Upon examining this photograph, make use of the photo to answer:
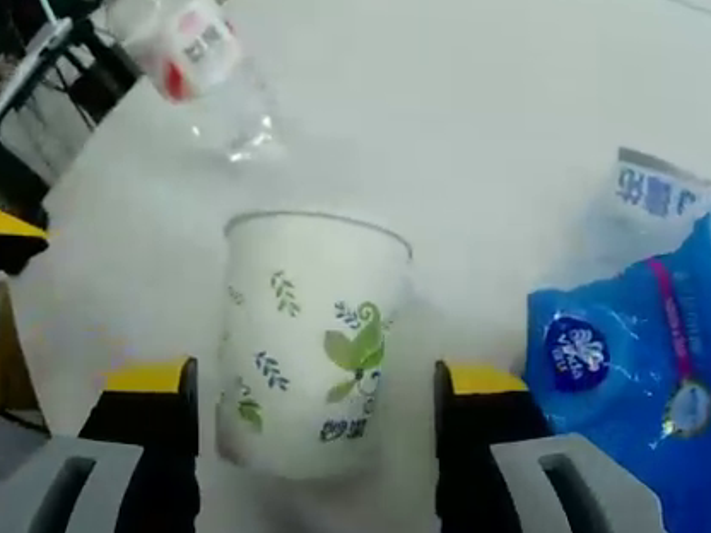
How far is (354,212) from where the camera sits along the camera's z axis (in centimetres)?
18.5

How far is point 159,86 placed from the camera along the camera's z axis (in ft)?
0.55

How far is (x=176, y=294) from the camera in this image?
0.654 ft

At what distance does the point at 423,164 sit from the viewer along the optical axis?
7.24 inches

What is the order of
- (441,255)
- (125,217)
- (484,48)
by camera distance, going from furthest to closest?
(125,217)
(484,48)
(441,255)

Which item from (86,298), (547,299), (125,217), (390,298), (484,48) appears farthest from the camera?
(125,217)

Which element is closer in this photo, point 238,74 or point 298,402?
point 298,402

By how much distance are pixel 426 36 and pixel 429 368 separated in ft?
0.76

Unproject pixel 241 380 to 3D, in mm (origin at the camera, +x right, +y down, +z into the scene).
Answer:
(-31, 33, 97)

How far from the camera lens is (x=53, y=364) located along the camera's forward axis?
209mm

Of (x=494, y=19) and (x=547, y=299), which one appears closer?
(x=547, y=299)

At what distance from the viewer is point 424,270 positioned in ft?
0.52

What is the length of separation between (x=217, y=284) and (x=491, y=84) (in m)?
0.20

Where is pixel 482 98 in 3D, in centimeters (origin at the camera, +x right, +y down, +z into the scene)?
(7.9, -9.6, 19.0)

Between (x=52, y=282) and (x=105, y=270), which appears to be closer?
(x=105, y=270)

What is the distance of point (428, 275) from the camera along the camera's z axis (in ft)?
0.52

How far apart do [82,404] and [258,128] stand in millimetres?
233

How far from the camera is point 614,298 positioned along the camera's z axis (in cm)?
8.0

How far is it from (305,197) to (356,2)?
241mm

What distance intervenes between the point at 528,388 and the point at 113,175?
0.37m

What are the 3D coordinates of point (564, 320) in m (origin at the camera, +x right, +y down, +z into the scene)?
(0.056, 0.016, 0.085)

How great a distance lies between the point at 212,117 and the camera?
0.626 ft

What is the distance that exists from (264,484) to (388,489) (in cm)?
5.4
